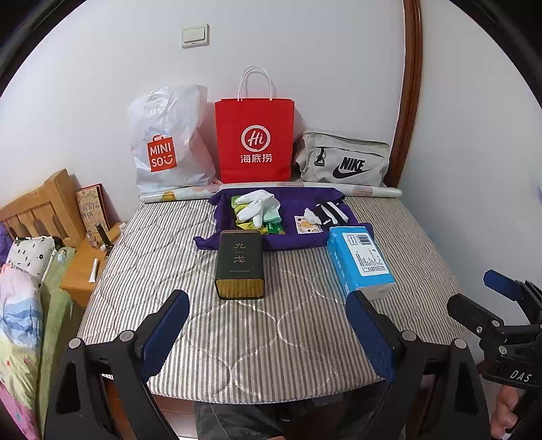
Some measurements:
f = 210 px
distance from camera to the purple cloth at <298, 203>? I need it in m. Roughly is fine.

0.57 meters

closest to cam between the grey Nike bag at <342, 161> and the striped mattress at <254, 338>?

the striped mattress

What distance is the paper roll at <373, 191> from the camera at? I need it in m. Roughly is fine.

0.62 meters

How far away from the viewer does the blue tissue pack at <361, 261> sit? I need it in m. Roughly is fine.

0.35 meters

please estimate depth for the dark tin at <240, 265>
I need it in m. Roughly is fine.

0.33 meters

